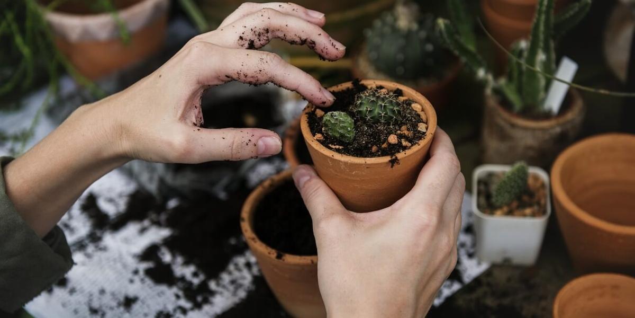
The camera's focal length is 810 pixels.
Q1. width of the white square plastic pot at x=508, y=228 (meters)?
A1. 0.074 meters

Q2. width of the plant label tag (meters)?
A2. 0.014 meters

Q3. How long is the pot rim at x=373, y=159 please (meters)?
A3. 0.080 meters

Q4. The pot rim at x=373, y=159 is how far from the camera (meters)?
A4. 0.459 meters

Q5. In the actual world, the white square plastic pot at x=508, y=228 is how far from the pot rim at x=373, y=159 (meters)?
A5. 0.175 meters

